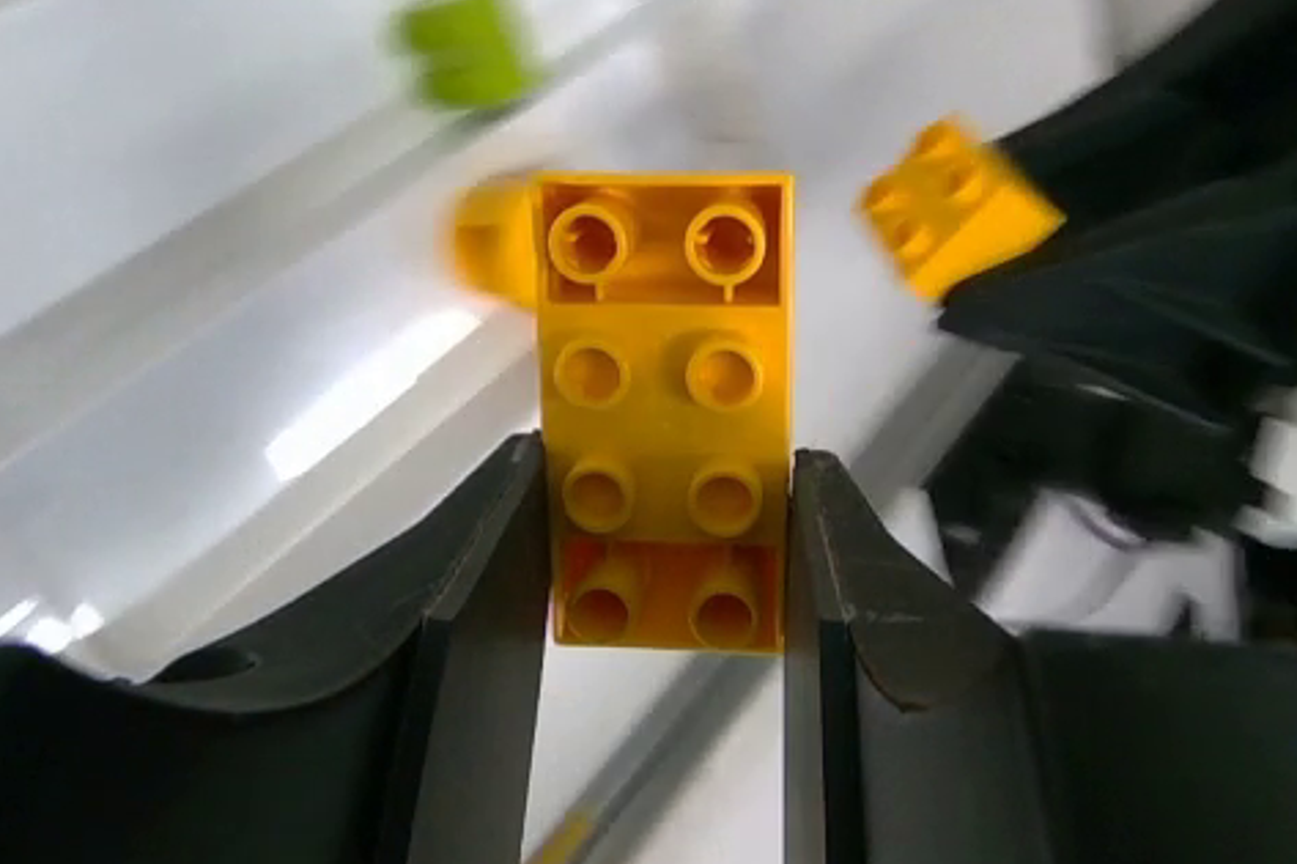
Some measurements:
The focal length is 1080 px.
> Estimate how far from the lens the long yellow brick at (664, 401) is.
13.5 cm
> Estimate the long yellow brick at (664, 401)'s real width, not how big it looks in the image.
3.1 cm
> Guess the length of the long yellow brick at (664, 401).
6.0 cm
